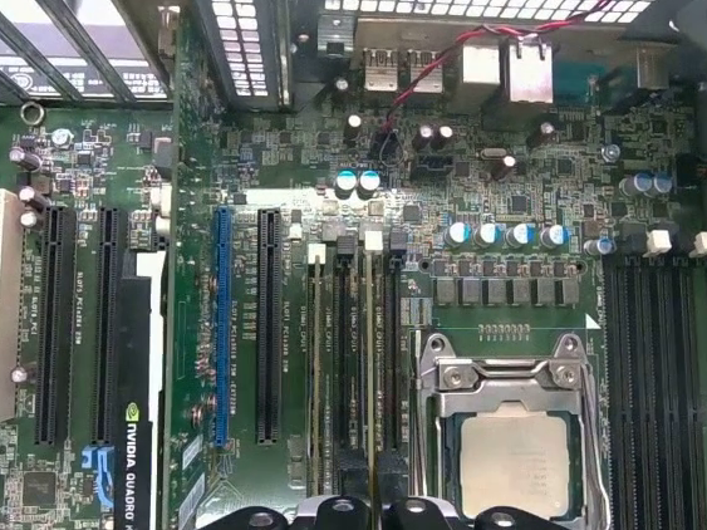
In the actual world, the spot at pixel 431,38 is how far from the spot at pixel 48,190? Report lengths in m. 0.158m or so.
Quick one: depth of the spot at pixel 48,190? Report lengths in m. 0.191m from the camera.
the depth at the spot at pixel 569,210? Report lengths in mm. Approximately 214mm.
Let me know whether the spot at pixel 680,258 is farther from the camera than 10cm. yes
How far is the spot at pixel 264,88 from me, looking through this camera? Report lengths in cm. The spot at pixel 264,88 sits about 18.7cm away.
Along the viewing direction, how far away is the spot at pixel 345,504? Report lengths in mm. The camera is 114mm from the spot at pixel 345,504.
